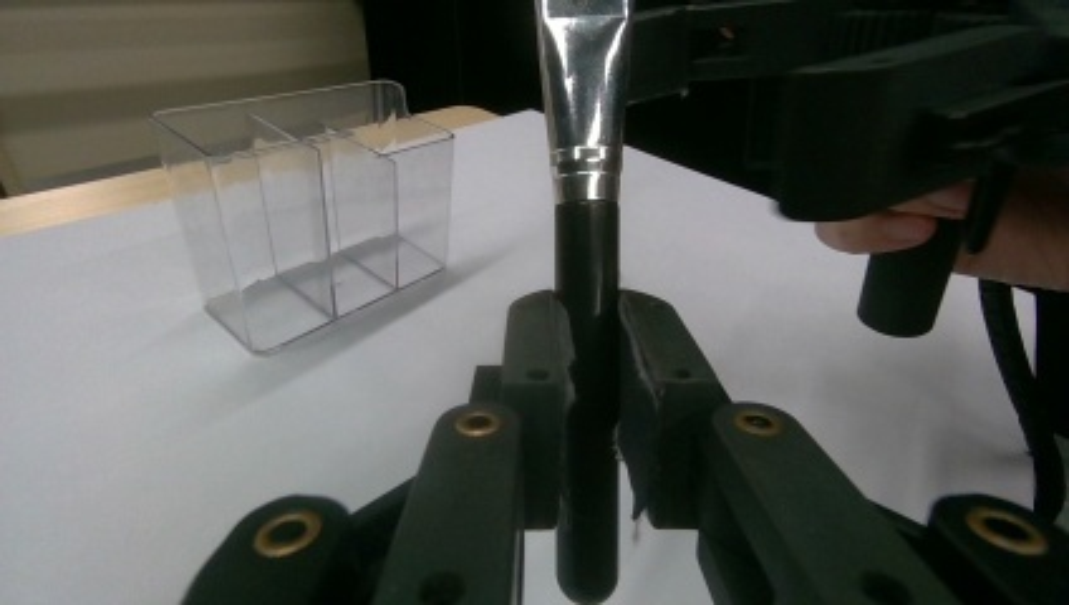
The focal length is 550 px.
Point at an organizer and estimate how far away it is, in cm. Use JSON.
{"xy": [308, 172], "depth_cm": 23.5}
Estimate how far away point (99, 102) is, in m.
1.204
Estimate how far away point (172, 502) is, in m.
0.197
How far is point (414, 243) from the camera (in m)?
0.307
